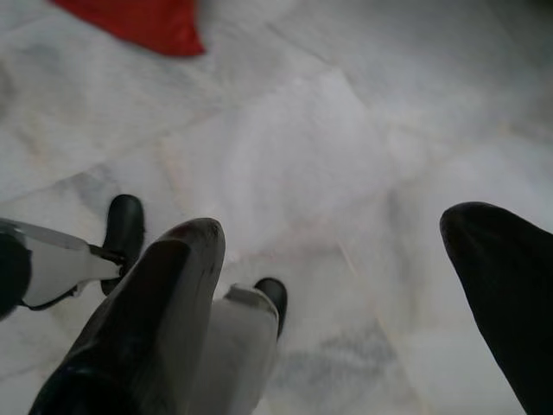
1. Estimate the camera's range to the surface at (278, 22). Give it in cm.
It's 64.5 centimeters away.
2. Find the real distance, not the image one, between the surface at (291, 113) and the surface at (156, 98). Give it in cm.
approx 26.1 centimeters
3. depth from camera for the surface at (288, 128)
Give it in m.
Depth: 0.640 meters.
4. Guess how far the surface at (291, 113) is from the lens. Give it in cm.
Approximately 64.0 centimeters.
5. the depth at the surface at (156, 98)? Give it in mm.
Depth: 669 millimeters.
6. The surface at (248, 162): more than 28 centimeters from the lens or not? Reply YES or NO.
YES
